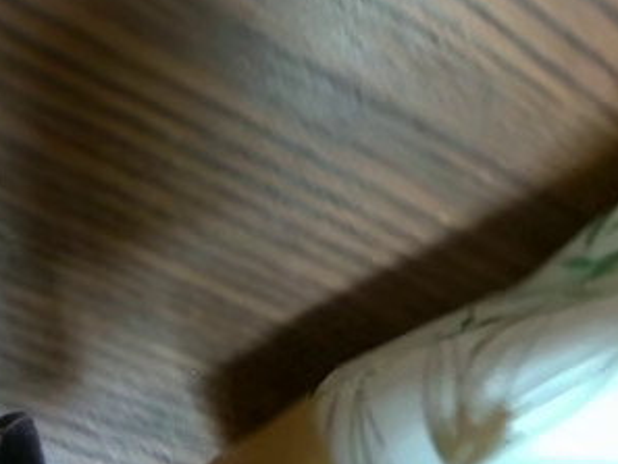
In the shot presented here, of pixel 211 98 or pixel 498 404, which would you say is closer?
pixel 498 404

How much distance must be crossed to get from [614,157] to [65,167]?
3.94 inches

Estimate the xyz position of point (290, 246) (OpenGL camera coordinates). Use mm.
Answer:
(-3, -2, -119)

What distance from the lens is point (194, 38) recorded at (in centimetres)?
10.8

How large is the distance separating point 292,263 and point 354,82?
33mm

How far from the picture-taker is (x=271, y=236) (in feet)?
0.387

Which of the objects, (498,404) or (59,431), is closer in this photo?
(498,404)

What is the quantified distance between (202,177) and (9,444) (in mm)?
47

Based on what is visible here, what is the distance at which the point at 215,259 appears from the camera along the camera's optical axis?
11.7cm

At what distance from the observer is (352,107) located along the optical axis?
115 mm

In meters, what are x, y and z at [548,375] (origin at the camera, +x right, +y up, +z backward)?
(0.030, -0.018, -0.083)

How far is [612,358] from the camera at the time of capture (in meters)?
0.080

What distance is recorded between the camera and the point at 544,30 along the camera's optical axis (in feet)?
0.389

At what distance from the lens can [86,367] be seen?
0.384 ft

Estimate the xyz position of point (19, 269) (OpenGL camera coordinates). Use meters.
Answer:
(-0.045, -0.006, -0.111)

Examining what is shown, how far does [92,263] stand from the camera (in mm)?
113

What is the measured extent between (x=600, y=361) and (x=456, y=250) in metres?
0.047

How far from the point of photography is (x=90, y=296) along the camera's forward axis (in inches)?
4.51

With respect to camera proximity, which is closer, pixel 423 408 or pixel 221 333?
pixel 423 408

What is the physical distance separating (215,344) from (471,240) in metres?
0.050

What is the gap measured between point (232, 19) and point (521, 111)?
0.055 metres
